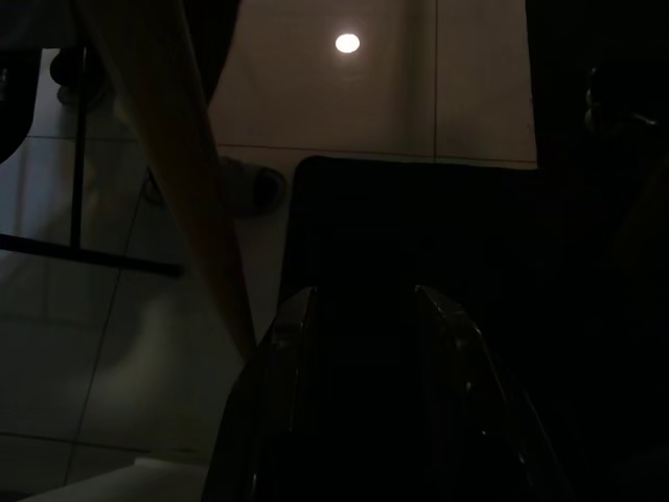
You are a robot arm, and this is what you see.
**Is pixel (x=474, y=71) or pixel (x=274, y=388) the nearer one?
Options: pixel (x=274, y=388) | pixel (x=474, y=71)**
pixel (x=274, y=388)

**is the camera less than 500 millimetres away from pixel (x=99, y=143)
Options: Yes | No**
No

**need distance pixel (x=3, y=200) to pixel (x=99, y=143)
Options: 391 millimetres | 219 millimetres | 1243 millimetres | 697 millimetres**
219 millimetres

